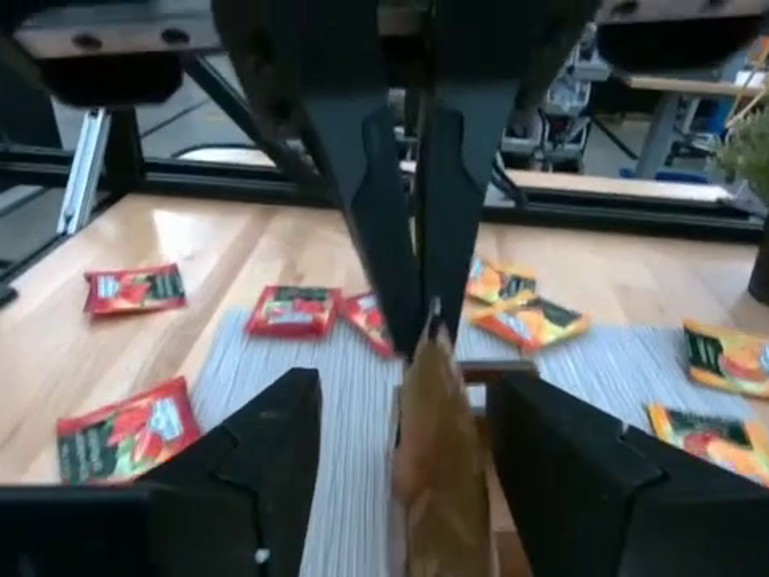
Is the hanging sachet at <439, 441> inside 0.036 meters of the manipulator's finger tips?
yes
